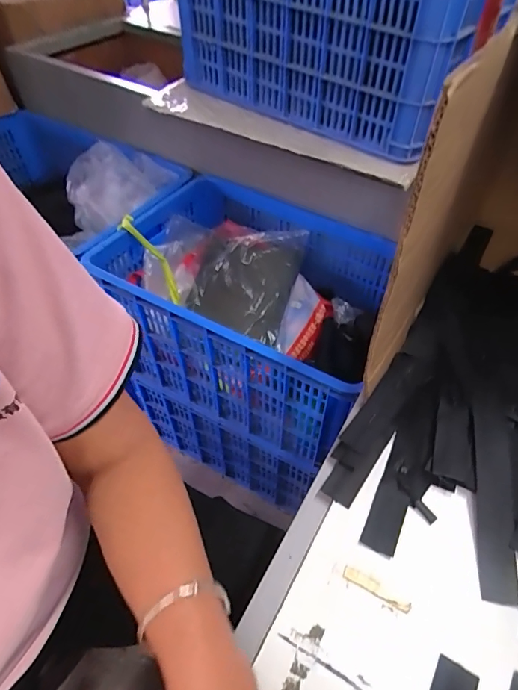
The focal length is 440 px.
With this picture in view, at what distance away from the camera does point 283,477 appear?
39.06 inches

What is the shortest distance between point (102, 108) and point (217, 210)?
13.80 inches

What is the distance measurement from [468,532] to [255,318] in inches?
24.01

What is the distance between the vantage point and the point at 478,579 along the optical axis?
1.120 feet

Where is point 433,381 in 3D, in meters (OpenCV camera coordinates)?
(0.193, 0.041, 0.464)

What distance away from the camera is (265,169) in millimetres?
946

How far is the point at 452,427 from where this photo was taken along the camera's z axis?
16.80 inches

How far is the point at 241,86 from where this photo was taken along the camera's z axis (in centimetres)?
92.9

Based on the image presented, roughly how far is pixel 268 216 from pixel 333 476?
2.530ft

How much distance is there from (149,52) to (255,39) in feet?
1.914

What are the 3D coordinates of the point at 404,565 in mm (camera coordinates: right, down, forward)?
(125, 190, 351)

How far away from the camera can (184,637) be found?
0.268 metres

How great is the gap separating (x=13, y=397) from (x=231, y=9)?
89.3cm

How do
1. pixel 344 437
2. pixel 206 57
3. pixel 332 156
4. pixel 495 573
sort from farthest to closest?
pixel 206 57
pixel 332 156
pixel 344 437
pixel 495 573

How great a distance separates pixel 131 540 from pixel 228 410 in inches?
25.01

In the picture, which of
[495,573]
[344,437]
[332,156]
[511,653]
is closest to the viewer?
[511,653]

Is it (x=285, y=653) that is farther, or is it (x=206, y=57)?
(x=206, y=57)

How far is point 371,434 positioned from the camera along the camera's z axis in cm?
42.9

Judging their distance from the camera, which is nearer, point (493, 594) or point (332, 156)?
point (493, 594)

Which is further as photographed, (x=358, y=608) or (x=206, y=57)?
(x=206, y=57)

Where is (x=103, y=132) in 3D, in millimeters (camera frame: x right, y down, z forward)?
(-371, -510, 1132)

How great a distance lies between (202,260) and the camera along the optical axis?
103.4cm

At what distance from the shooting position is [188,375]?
0.935 metres
